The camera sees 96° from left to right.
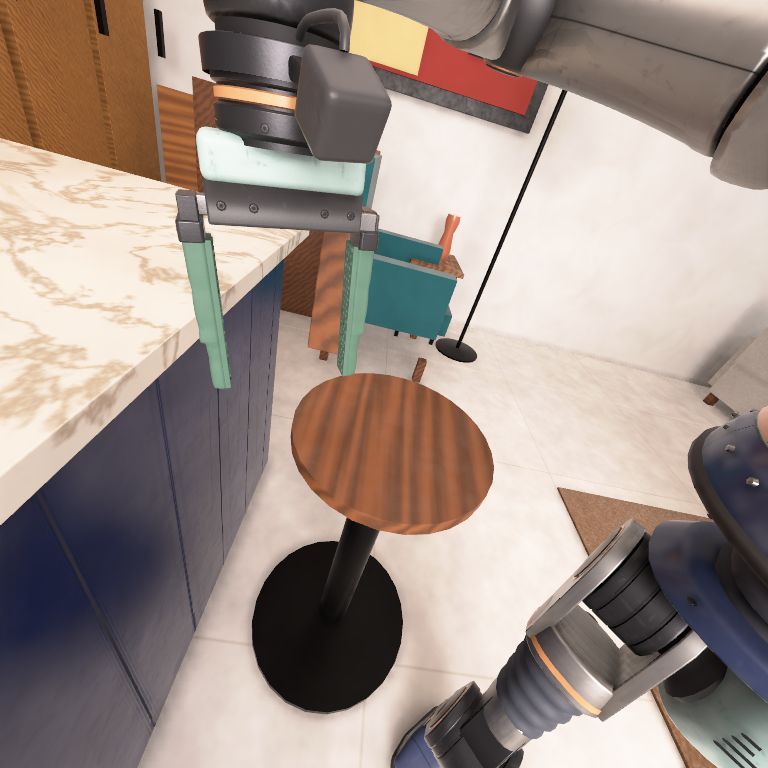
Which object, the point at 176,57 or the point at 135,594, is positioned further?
the point at 176,57

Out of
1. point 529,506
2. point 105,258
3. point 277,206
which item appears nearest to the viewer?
point 277,206

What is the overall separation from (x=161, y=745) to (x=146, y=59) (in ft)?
10.435

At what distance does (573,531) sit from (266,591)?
1.281 m

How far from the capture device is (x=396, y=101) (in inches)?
90.48

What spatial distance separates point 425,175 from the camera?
2.528m

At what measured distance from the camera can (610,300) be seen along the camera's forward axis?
2.996 metres

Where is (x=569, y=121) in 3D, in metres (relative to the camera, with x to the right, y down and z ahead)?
(1.248, -1.765, 2.322)

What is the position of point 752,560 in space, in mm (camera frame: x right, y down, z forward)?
(241, 115, 226)

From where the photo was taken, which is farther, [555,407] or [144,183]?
[555,407]

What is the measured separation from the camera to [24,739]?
1.189ft

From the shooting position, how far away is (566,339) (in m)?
3.219

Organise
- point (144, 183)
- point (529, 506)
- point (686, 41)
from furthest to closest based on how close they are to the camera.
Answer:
point (529, 506)
point (144, 183)
point (686, 41)

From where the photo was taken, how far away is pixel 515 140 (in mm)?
2391

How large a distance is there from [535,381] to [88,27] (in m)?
3.270

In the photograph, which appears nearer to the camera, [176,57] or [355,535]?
[355,535]

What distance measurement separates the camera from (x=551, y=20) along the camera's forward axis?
0.931 feet

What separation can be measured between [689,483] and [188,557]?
2.571 metres

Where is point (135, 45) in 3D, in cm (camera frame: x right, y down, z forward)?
(-141.9, -193.3, 197.2)

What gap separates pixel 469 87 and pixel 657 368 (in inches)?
116.91

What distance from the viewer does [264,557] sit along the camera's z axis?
111.4 centimetres

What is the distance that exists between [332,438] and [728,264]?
12.424 feet

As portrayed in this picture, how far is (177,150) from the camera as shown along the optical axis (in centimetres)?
201.9
